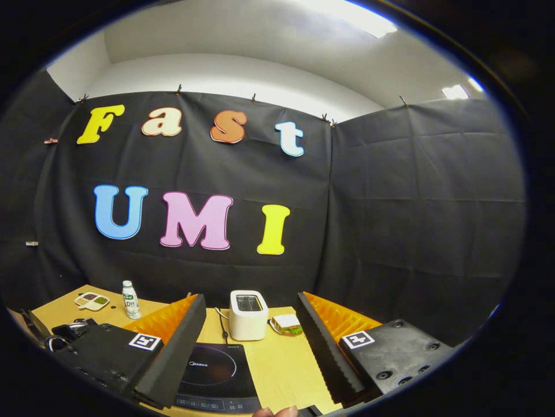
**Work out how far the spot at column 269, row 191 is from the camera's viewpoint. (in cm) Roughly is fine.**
104 cm

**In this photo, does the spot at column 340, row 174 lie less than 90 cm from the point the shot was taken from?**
no

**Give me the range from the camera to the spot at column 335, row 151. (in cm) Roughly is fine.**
122 cm

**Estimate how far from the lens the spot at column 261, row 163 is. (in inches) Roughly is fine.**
41 in

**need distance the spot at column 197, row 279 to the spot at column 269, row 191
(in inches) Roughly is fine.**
27 in

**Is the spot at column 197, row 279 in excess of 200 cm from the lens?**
no

